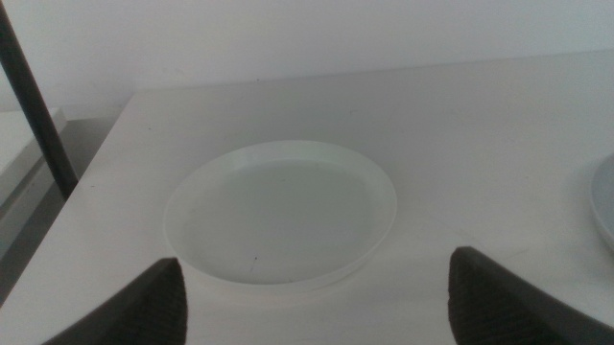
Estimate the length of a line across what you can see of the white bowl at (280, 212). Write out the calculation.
True size ≈ 18.3 cm
Edges: (164, 216), (393, 216)
Size in pixels = 393 − 164 = 229 px
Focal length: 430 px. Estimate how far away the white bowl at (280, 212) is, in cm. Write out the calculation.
Distance from the camera = focal length × true size / size in pixels = 430 × 18.3 / 229 = 34.4 cm
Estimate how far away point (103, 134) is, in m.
0.659
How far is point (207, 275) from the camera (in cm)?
29.2
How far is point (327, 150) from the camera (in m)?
0.419
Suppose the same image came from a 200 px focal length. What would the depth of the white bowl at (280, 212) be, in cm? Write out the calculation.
Distance from the camera = focal length × true size / size in pixels = 200 × 18.3 / 229 = 16.0 cm
